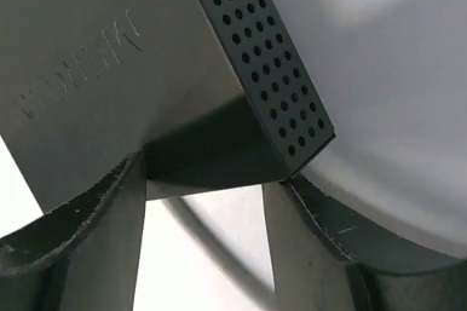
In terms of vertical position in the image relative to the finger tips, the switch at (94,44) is further up.
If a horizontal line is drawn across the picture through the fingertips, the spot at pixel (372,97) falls above it.
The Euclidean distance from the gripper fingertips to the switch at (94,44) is 2.0 inches.
